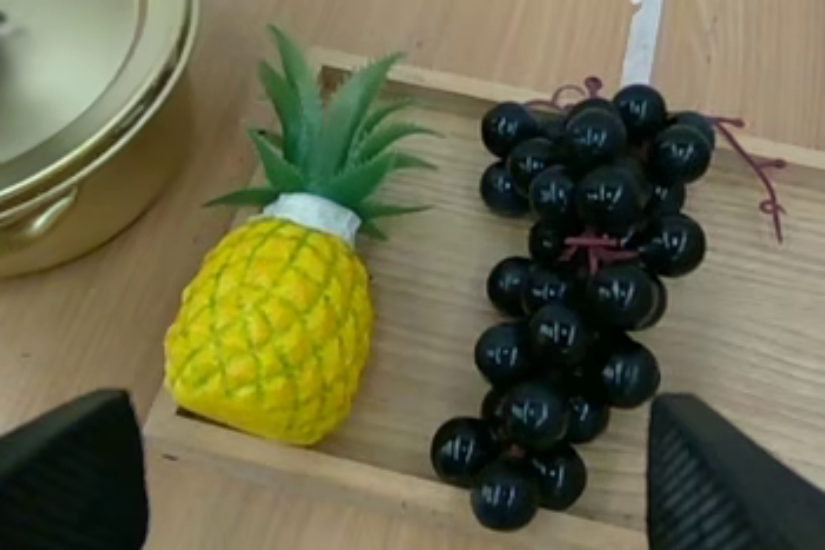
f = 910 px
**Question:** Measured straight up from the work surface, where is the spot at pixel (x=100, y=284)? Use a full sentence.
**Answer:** The spot at pixel (x=100, y=284) is 0.0 cm above the work surface.

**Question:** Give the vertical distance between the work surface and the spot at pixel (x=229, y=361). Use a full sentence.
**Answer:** Relative to the work surface, the height of the spot at pixel (x=229, y=361) is 6.4 cm.

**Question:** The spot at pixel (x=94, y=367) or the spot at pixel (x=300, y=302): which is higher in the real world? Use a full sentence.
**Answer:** The one that's higher is the spot at pixel (x=300, y=302).

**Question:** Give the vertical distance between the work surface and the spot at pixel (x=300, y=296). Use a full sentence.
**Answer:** Measured up from the work surface, the spot at pixel (x=300, y=296) is at 6.4 cm.

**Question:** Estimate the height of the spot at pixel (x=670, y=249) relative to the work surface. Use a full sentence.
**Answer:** Measured up from the work surface, the spot at pixel (x=670, y=249) is at 5.6 cm.

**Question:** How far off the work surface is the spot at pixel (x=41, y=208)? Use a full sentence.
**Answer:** Relative to the work surface, the height of the spot at pixel (x=41, y=208) is 6.2 cm.

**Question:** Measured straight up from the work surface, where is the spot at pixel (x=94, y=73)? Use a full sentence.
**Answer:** The spot at pixel (x=94, y=73) is 7.0 cm above the work surface.

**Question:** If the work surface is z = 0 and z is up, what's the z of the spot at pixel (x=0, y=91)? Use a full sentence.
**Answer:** Measured up from the work surface, the spot at pixel (x=0, y=91) is at 7.3 cm.

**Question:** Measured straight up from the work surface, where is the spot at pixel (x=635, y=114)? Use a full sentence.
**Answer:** Relative to the work surface, the height of the spot at pixel (x=635, y=114) is 4.7 cm.

